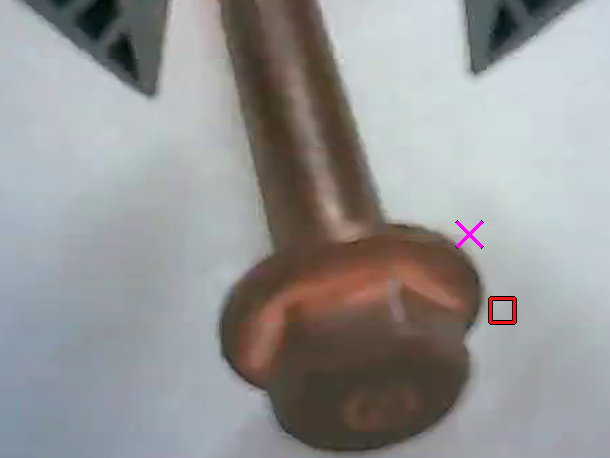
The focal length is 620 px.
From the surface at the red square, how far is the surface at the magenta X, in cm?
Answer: about 2.7 cm
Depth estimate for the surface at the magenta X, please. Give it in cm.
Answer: about 15.2 cm
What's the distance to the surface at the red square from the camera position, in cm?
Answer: about 16.6 cm
